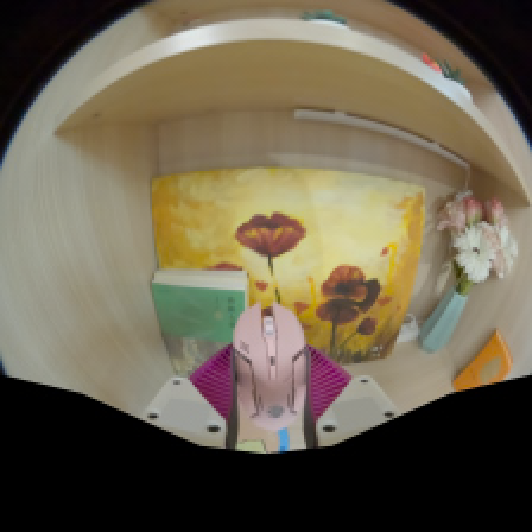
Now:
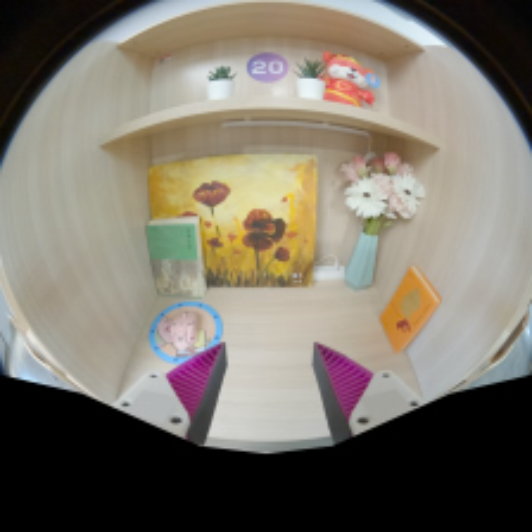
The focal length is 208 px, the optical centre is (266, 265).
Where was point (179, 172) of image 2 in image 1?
[210, 190]
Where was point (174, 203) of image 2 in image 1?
[200, 245]
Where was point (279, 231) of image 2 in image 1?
[370, 297]
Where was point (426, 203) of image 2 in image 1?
[517, 261]
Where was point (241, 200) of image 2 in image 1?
[322, 250]
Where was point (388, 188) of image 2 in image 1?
[497, 245]
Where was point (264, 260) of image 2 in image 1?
[343, 335]
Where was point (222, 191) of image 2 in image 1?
[290, 231]
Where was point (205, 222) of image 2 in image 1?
[257, 281]
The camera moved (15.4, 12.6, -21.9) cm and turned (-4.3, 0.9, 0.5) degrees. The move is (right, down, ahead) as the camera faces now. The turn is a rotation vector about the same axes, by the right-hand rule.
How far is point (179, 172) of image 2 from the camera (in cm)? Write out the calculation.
Same point in image 1: (210, 190)
Lens distortion: too large to triangulate
Depth ≈ 51.5 cm
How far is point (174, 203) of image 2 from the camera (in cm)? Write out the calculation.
Same point in image 1: (200, 245)
Lens distortion: too large to triangulate
Depth ≈ 55.2 cm
